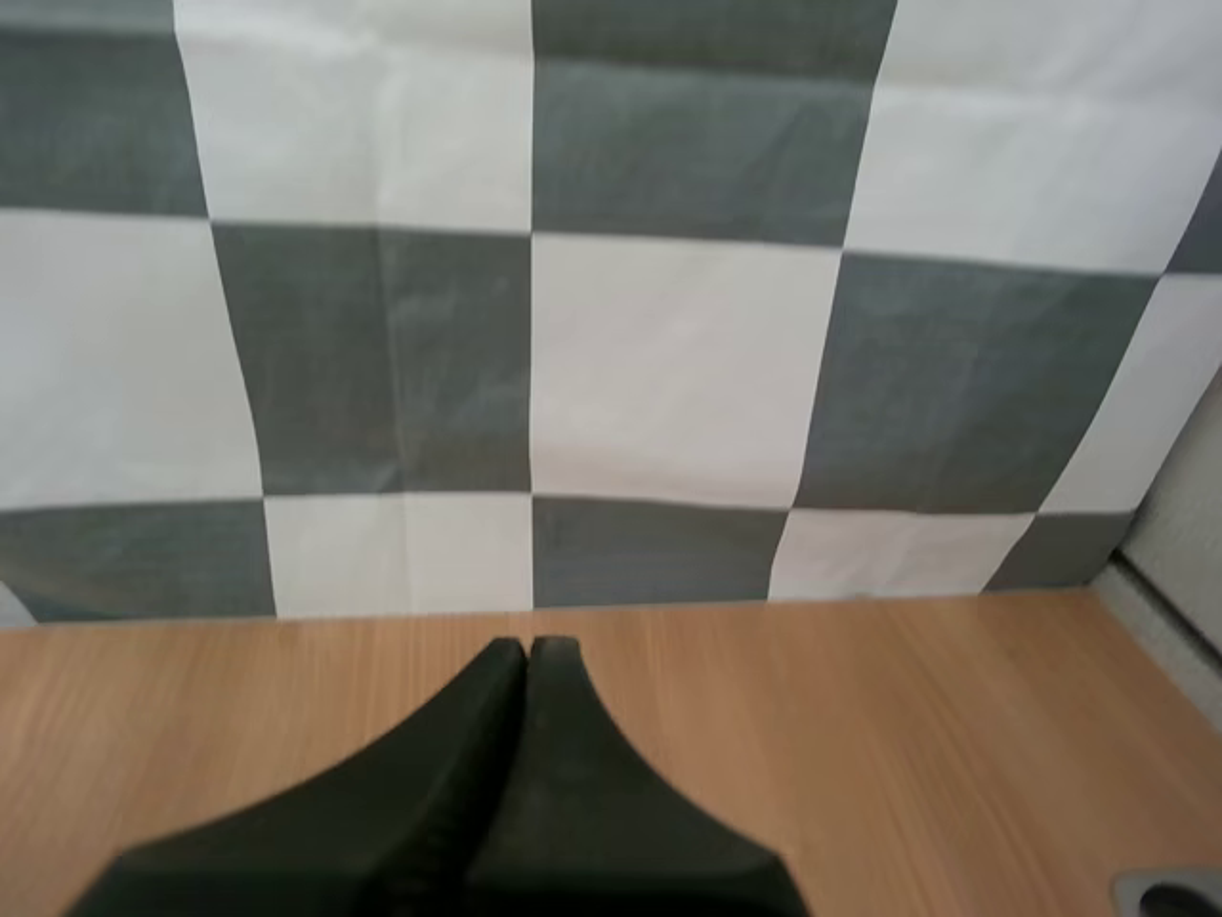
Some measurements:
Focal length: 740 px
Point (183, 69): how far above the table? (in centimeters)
29.1
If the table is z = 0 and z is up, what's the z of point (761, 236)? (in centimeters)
23.6
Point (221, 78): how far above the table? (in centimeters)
28.8
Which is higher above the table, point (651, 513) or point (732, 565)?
point (651, 513)
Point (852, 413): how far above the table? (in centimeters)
14.5
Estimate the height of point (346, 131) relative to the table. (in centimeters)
26.9
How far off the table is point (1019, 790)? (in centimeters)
0.0
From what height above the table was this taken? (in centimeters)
35.8
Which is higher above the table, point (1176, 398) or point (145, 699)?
point (1176, 398)
